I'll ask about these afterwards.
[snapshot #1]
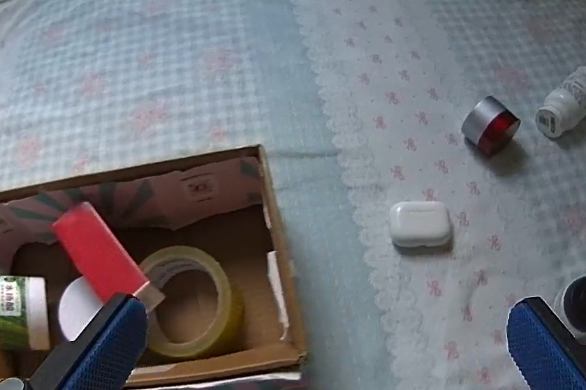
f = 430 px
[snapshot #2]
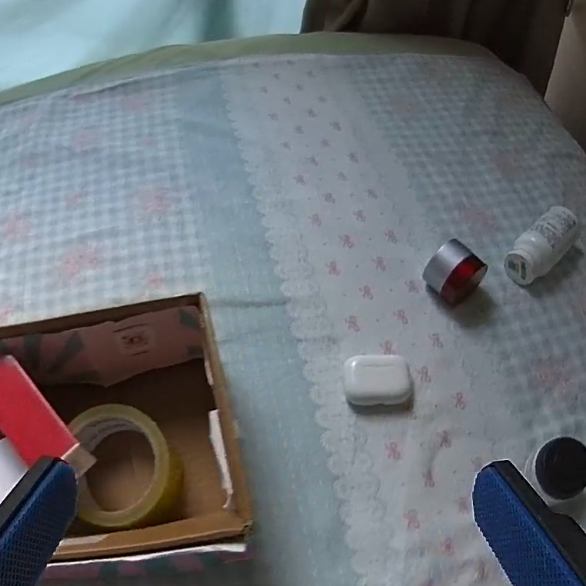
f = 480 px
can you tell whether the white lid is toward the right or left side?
left

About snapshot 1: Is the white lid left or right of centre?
left

